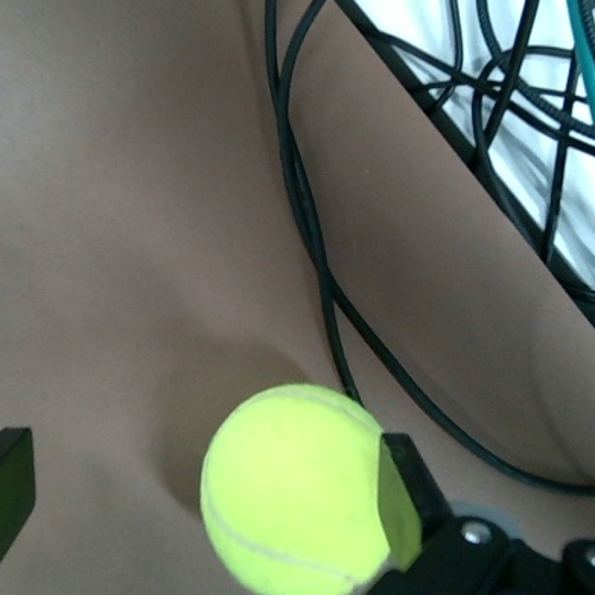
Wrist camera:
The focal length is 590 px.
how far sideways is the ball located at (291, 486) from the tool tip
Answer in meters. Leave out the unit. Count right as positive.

+0.023

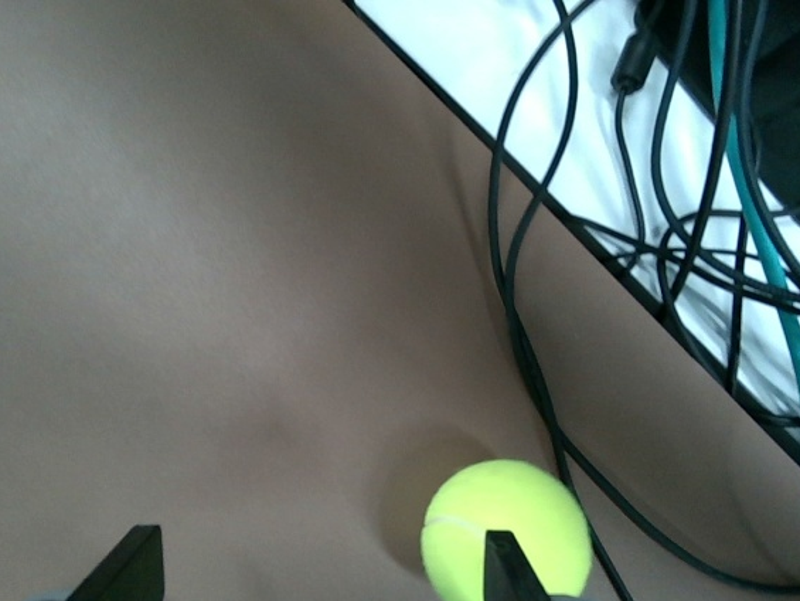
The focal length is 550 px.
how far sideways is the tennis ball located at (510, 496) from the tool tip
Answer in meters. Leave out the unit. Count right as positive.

+0.065

